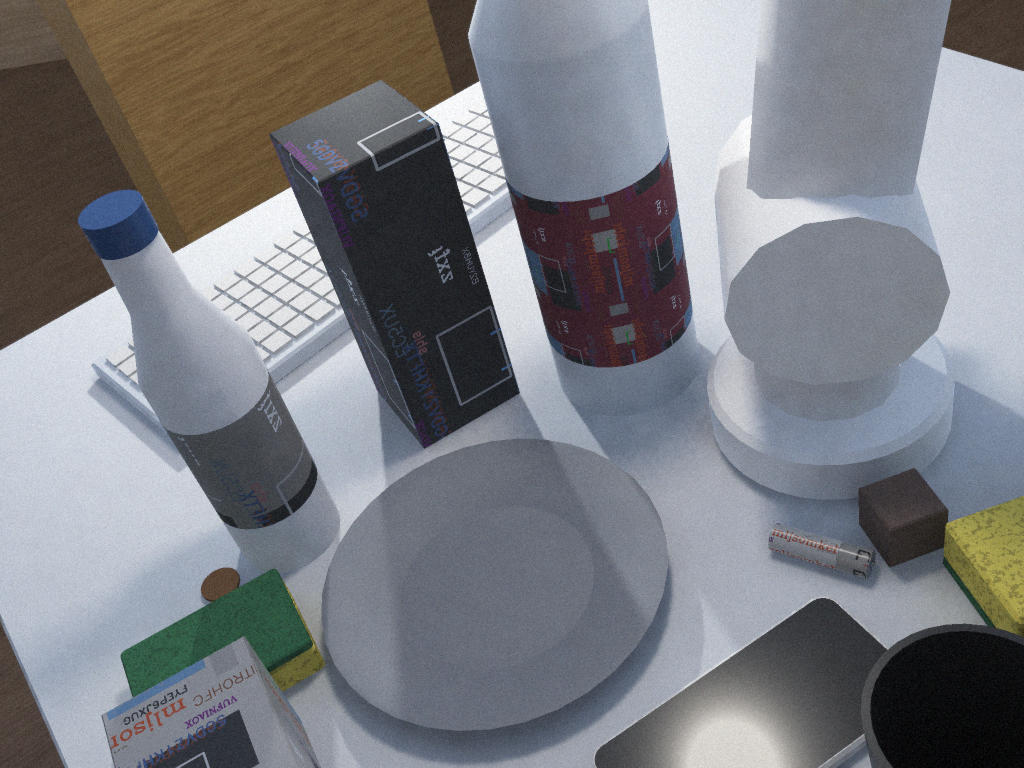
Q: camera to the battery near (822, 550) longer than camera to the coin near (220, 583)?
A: no
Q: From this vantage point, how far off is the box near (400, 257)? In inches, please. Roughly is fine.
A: Looks like 23 in.
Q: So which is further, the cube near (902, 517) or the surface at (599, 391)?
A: It would be the surface at (599, 391).
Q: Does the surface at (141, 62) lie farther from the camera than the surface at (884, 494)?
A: yes
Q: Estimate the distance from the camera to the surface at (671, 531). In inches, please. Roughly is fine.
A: Around 23 in.
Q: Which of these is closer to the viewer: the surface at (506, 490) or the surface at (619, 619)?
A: Looks like the surface at (619, 619).
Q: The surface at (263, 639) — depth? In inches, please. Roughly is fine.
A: The depth is 22 in.
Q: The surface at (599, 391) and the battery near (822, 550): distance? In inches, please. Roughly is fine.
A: Close to 7 in.
